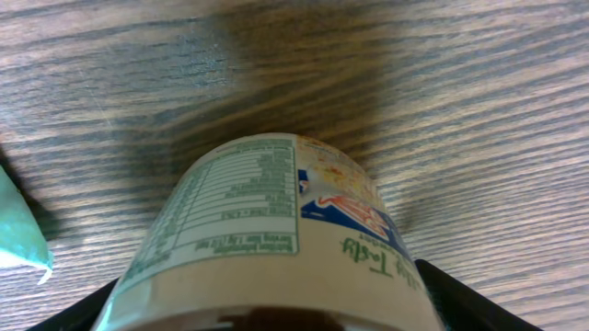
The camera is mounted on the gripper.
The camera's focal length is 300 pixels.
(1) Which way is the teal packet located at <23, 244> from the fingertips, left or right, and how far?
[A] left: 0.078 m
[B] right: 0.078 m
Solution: A
